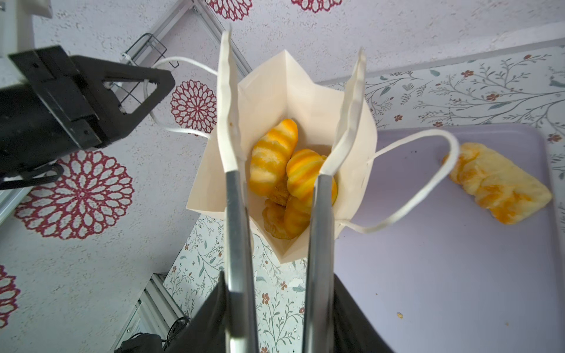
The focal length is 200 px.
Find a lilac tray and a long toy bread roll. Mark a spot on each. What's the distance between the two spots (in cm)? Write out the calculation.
Lilac tray: pixel (468, 274), depth ≈ 26.2 cm
Long toy bread roll: pixel (271, 152), depth ≈ 27.3 cm
Difference in the image plane ≈ 30.3 cm
Depth difference = 27.3 − 26.2 = 1.1 cm
Total distance = √(difference in the image plane² + depth difference²) = √(30.3² + 1.1²) = 30.3 cm
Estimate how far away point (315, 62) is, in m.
0.63
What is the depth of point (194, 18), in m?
0.63
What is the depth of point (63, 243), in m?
0.47
